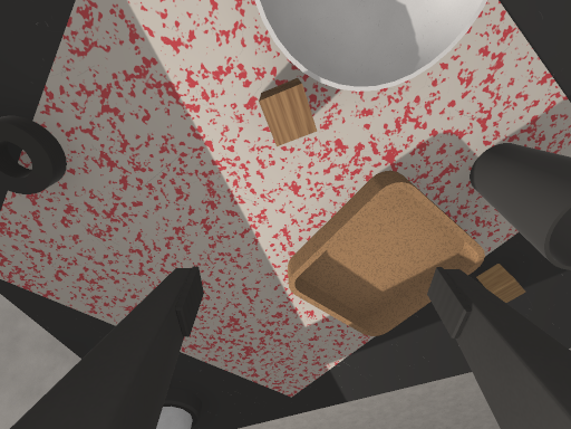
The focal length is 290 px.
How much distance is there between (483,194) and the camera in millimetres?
263

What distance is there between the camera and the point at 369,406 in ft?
7.284

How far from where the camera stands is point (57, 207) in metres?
0.282

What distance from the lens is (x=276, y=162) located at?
0.266m

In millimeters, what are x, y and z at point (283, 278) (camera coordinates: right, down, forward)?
(-2, 75, 337)

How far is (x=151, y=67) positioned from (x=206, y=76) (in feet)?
0.141

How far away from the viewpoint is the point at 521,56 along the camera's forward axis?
0.751ft

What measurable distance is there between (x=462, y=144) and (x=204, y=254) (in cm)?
27.8

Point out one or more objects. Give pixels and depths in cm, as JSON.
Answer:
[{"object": "cup", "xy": [530, 194], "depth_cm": 20.4}, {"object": "block", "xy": [287, 112], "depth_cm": 20.2}, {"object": "tray", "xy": [380, 256], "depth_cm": 32.1}]

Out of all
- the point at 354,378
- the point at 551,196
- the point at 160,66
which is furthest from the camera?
the point at 354,378

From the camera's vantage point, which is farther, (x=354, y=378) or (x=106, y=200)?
(x=354, y=378)

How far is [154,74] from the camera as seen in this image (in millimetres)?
227

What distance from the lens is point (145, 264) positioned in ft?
1.049

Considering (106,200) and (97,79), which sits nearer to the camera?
(97,79)

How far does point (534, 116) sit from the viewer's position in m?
0.253

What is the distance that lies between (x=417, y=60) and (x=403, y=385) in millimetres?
469

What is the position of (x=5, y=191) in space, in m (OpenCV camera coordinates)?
(-0.266, -0.022, 0.273)

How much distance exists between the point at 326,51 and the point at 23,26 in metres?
0.221
